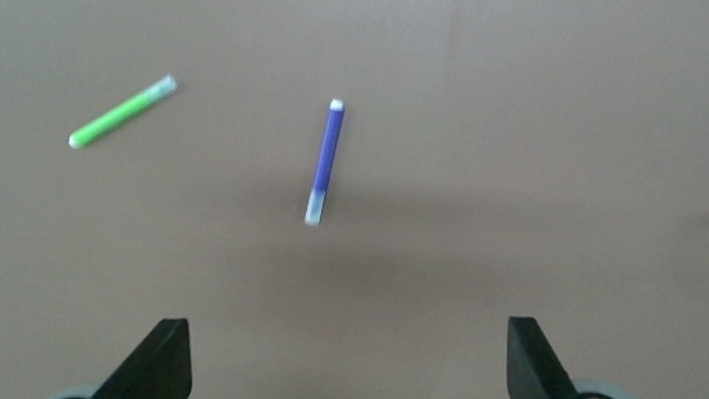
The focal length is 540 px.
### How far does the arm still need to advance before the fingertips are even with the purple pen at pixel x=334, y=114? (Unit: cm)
40.2 cm

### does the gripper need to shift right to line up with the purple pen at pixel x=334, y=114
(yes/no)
No

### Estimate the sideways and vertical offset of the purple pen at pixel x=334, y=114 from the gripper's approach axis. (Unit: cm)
Left: 4.2 cm / up: 4.0 cm

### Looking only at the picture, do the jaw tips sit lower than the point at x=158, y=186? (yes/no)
Yes

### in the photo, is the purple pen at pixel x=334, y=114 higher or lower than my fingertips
Higher

